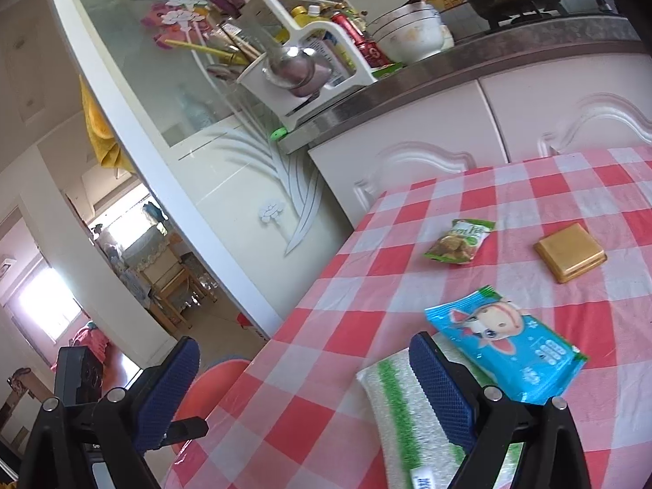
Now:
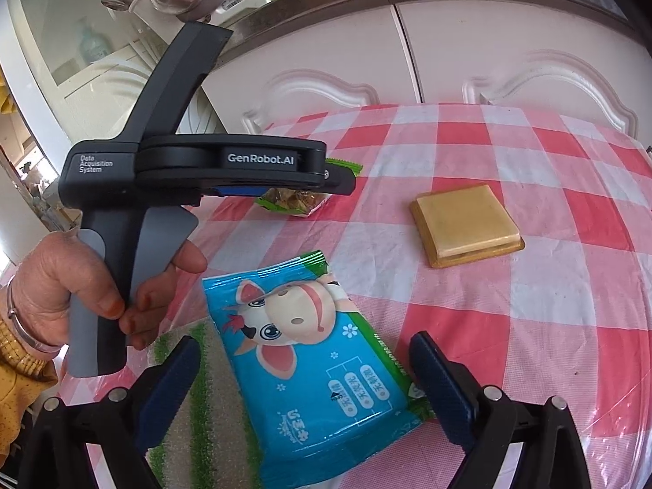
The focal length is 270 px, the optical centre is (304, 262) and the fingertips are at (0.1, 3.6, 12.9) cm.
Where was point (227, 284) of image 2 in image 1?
[440, 313]
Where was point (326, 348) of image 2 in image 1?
[525, 335]
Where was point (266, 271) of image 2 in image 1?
[459, 302]
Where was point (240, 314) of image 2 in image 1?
[466, 327]
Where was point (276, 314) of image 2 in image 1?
[488, 323]
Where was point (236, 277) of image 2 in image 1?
[441, 308]
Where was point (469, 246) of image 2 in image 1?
[578, 265]
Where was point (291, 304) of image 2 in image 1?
[493, 316]
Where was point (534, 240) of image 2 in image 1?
[612, 253]
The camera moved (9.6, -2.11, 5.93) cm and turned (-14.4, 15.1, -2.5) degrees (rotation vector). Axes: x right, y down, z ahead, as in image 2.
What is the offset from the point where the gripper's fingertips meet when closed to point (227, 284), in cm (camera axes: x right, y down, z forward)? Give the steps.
In image 1: (440, 313)
Lens distortion: too large to triangulate
Estimated depth ≈ 15.1 cm
Right of the camera = (x − centre x) × depth ÷ focal length = (227 − 304) × 15.1 ÷ 270 = -4.3 cm
Down from the camera = (y − centre y) × depth ÷ focal length = (284 − 262) × 15.1 ÷ 270 = 1.2 cm
Offset = (right, down, depth) − fingertips = (-4.3, 1.2, 15.1) − (0.1, 3.6, 12.9) = (-4.4, -2.4, 2.2) cm
Would closing now pinch that exact spot? no
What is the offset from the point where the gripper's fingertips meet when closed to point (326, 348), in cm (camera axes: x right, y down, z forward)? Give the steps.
In image 1: (525, 335)
Lens distortion: too large to triangulate
Estimated depth ≈ 11.2 cm
Right of the camera ≈ 1.0 cm
Down from the camera ≈ 3.7 cm
Offset = (right, down, depth) − fingertips = (1.0, 3.7, 11.2) − (0.1, 3.6, 12.9) = (0.9, 0.1, -1.7) cm
Would closing now pinch that exact spot? yes
